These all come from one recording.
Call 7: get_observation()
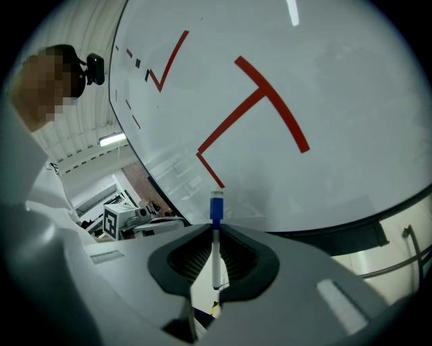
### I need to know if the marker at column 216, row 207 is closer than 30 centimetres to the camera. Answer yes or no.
yes

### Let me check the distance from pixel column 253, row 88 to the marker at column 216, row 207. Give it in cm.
14.1 centimetres

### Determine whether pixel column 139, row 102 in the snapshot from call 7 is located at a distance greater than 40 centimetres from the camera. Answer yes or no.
no

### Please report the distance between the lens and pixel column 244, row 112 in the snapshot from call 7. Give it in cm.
10.4 centimetres

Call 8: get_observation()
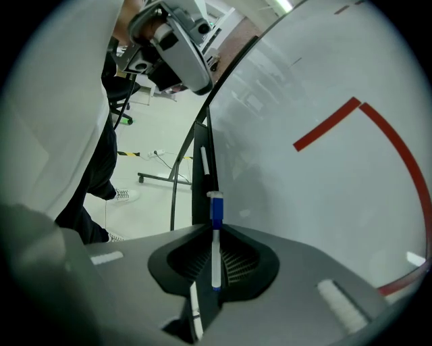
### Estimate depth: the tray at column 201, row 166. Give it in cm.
20.0 centimetres

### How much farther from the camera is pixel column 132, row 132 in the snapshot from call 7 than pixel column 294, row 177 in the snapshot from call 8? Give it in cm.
24.9 centimetres

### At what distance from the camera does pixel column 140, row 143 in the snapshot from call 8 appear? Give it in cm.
90.1 centimetres

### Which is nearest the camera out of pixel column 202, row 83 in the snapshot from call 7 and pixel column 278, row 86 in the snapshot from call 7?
pixel column 278, row 86 in the snapshot from call 7

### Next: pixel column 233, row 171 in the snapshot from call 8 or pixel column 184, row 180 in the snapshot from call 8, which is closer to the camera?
pixel column 233, row 171 in the snapshot from call 8

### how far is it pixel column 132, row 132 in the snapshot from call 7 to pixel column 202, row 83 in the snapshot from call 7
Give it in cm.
39.5 centimetres

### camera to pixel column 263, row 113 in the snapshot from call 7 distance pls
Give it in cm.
9.4 centimetres

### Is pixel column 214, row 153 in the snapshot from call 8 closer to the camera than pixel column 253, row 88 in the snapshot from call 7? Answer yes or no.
no

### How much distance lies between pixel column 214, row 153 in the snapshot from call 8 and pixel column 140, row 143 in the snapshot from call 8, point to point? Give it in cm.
106.6 centimetres

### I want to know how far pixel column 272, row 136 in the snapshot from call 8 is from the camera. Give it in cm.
10.8 centimetres

